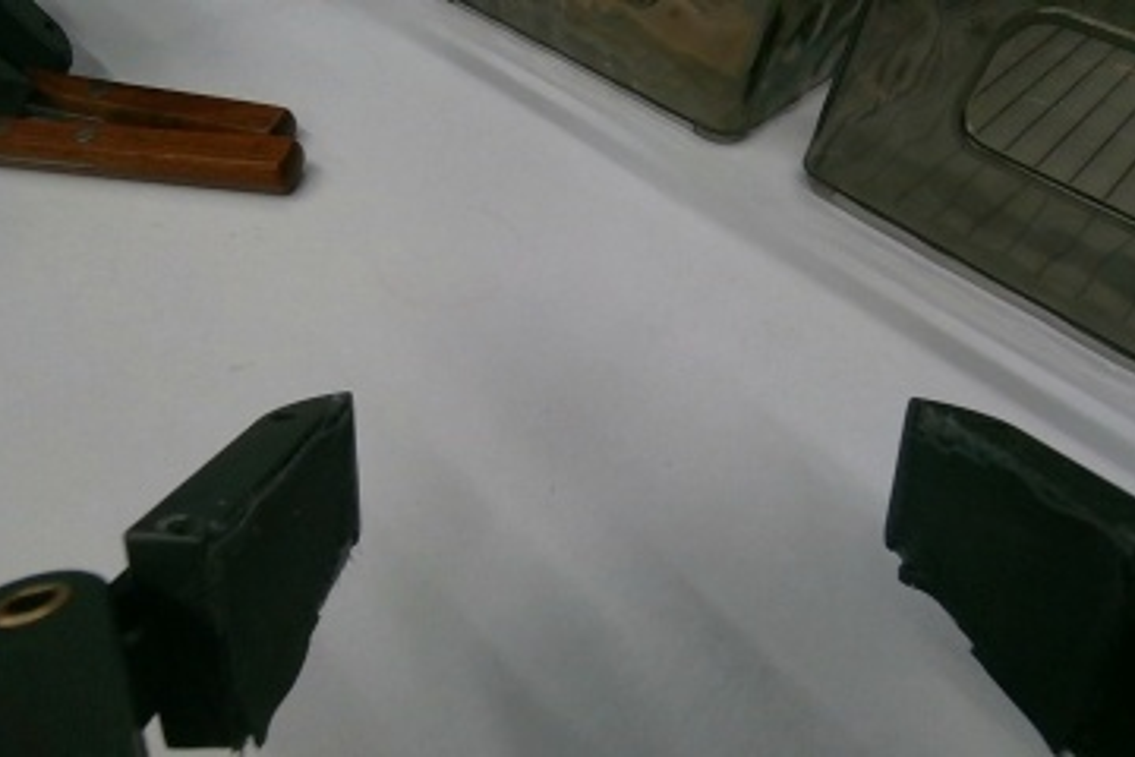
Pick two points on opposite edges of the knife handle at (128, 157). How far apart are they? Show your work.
True size: about 1.4 cm
Edge pixels: (127, 176), (131, 126)
Apparent size = sqrt((131 - 127)^2 + (176 - 126)^2) = 50 px
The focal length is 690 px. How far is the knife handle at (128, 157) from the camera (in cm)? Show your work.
Depth = focal length * true size / apparent size = 690 * 1.4 / 50 = 19.3 cm
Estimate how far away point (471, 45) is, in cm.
24.8
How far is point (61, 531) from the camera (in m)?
0.132
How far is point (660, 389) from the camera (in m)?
0.155
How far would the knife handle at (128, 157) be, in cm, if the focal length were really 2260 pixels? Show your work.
Depth = focal length * true size / apparent size = 2260 * 1.4 / 50 = 63.3 cm
